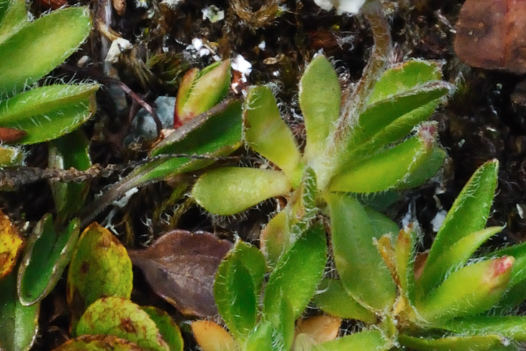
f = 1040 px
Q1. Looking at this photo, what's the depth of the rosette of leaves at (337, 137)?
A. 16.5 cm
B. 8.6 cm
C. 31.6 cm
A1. B

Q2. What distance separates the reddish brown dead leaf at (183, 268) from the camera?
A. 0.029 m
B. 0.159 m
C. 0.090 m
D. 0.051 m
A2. C

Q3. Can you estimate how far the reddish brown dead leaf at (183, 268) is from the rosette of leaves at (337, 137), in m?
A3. 0.017 m

